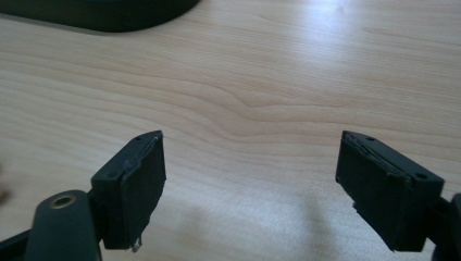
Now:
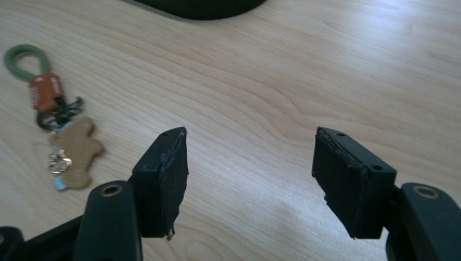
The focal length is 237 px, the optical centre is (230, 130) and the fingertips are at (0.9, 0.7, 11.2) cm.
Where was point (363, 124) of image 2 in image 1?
[316, 106]
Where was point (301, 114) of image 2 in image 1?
[248, 107]
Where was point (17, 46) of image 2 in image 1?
out of view
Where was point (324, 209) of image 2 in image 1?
[291, 209]
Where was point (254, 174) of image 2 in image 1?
[203, 184]
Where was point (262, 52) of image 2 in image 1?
[198, 52]
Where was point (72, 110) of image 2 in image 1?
out of view
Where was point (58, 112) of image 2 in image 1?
out of view
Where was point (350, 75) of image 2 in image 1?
[295, 60]
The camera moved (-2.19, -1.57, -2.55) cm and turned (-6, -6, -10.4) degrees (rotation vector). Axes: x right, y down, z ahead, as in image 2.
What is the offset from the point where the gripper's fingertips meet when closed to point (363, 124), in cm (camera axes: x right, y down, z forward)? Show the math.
Match in image 1: (316, 106)
Lens distortion: small
Corrected for the turn = (316, 106) rotated by (6, 6, 10.4) degrees = (352, 98)
Shift in y = 98 - 124 = -26 px
Pixels from centre = 98 - 130 = -32 px
Depth = (focal length * move down - pixels from centre * move ahead) / shift = (237 * (-1.57) - (-32) * (-2.55)) / (-26) = (-372.09 - 81.6) / (-26) = -453.69 / (-26) = 17.4 cm
Right of the camera = (x - centre x) * depth / focal length = (363 - 230) * 17.4 / 237 = 9.8 cm
Down from the camera = (y - centre y) * depth / focal length = (124 - 130) * 17.4 / 237 = -0.4 cm
From the fingertips = (right, down, depth) - fingertips = (9.8, -0.4, 17.4) - (0.9, 0.7, 11.2) = (8.9, -1.1, 6.2) cm
Between the fingers? no
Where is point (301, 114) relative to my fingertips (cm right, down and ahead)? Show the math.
Match in image 1: (248, 107)
Lens distortion: small
Corrected for the turn = (248, 107) rotated by (6, 6, 10.4) degrees = (280, 87)
Shift in y = 87 - 114 = -27 px
Pixels from centre = 87 - 130 = -43 px
Depth = (focal length * move down - pixels from centre * move ahead) / shift = (237 * (-1.57) - (-43) * (-2.55)) / (-27) = (-372.09 - 109.65) / (-27) = -481.74 / (-27) = 17.8 cm
Right of the camera = (x - centre x) * depth / focal length = (301 - 230) * 17.8 / 237 = 5.3 cm
Down from the camera = (y - centre y) * depth / focal length = (114 - 130) * 17.8 / 237 = -1.2 cm
From the fingertips = (right, down, depth) - fingertips = (5.3, -1.2, 17.8) - (0.9, 0.7, 11.2) = (4.4, -1.9, 6.6) cm
Between the fingers? no
